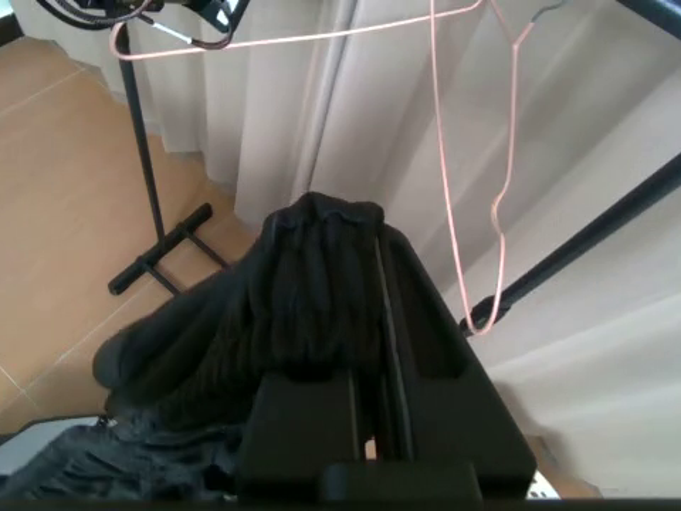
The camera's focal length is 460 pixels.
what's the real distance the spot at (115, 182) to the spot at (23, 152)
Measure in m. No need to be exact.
Around 0.31 metres, point to point.
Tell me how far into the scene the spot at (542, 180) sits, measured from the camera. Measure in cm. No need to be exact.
Estimated at 71 centimetres.
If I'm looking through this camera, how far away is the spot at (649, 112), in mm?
Depth: 545 millimetres.
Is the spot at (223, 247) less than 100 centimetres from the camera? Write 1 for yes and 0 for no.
0
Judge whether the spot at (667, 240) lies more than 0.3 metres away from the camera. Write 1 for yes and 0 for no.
1
